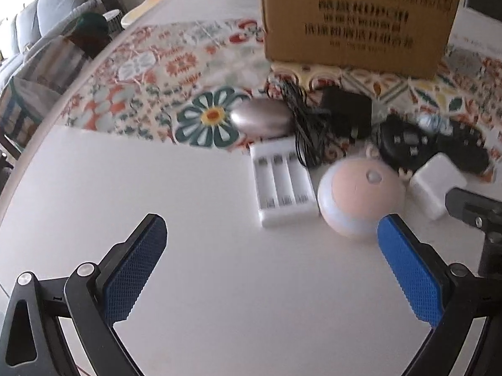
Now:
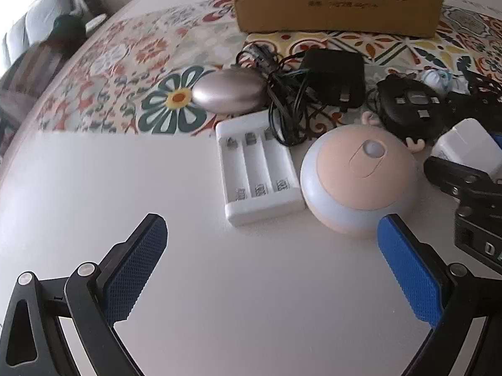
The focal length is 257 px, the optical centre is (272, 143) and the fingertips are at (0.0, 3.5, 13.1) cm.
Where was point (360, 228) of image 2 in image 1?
[362, 233]
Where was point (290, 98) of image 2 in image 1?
[314, 131]
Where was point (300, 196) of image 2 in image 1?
[316, 207]
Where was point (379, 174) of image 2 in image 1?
[376, 196]
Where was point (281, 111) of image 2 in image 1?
[305, 141]
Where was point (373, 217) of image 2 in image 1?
[371, 226]
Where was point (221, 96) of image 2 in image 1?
[254, 122]
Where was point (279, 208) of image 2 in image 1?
[300, 215]
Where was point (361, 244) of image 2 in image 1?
[363, 246]
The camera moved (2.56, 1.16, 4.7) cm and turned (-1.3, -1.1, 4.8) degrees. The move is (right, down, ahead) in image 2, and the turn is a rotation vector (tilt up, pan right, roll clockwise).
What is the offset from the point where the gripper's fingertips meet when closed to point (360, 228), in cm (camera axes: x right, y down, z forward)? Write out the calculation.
Match in image 1: (362, 233)
Lens distortion: too large to triangulate
Estimated depth ≈ 12.2 cm
Right of the camera ≈ 4.5 cm
Down from the camera ≈ 4.4 cm
Offset = (right, down, depth) - fingertips = (4.5, 4.4, 12.2) - (0.0, 3.5, 13.1) = (4.5, 0.9, -0.9) cm
Is that point where the fingertips would close? maybe
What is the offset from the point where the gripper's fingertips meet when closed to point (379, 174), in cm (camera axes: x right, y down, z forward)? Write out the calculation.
Match in image 1: (376, 196)
Lens distortion: small
With the camera's turn undone = (376, 196) rotated by (1.3, 1.1, -4.8) degrees = (385, 181)
Disparity in y = 181 - 174 = 7 px, too small to triangulate
Estimated depth ≈ 12.4 cm
Right of the camera ≈ 5.6 cm
Down from the camera ≈ 1.6 cm
Offset = (right, down, depth) - fingertips = (5.6, 1.6, 12.4) - (0.0, 3.5, 13.1) = (5.6, -1.9, -0.7) cm
Is that point where the fingertips would close? no
